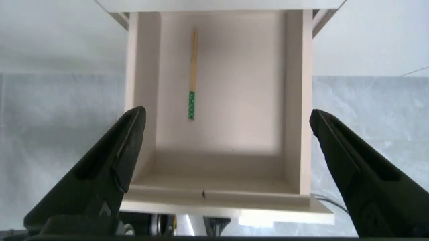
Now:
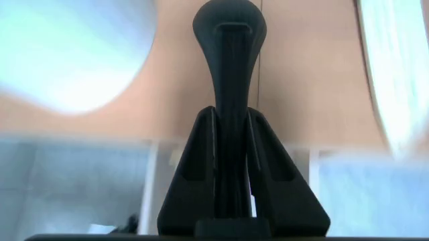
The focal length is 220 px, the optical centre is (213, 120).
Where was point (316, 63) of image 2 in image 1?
out of view
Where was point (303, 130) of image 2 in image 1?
out of view
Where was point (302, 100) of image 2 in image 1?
out of view
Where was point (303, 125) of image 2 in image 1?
out of view
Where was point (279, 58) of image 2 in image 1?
out of view
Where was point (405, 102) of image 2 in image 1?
out of view
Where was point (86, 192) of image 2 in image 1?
[65, 125]
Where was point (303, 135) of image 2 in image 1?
out of view
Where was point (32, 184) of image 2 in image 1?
[4, 120]
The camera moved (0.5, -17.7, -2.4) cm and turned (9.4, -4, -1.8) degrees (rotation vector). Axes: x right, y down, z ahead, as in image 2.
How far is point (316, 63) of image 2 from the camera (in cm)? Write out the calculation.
In image 1: out of view, so can't triangulate
Depth ≈ 19.8 cm
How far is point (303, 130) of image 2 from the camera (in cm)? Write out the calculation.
In image 1: out of view, so can't triangulate
Depth ≈ 18.6 cm
